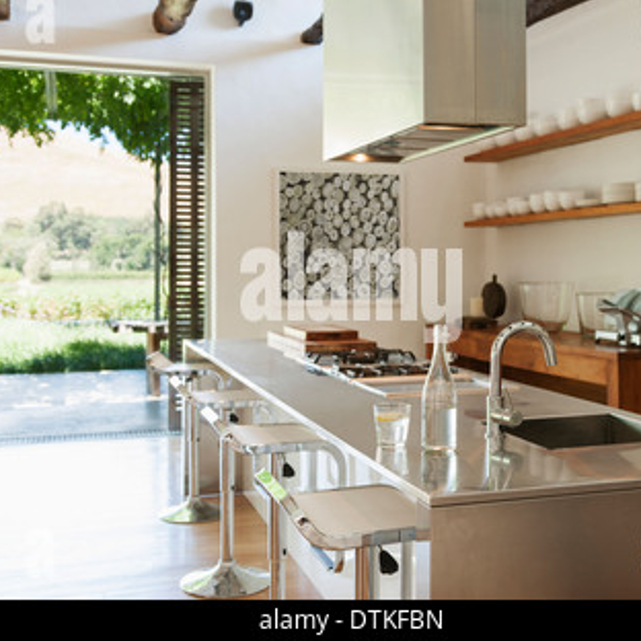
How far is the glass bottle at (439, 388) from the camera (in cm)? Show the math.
Endpoints: (439, 323), (439, 453)
Real span ~ 29.9 cm
Span in pixels = 453 - 323 = 130 px
Focal length ~ 900 px
Depth = focal length * real span / span in pixels = 900 * 29.9 / 130 = 207.0 cm
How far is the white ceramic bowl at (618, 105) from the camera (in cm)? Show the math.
Endpoints: (604, 105), (632, 105)
Real span ~ 13.9 cm
Span in pixels = 632 - 604 = 28 px
Depth = focal length * real span / span in pixels = 900 * 13.9 / 28 = 446.8 cm
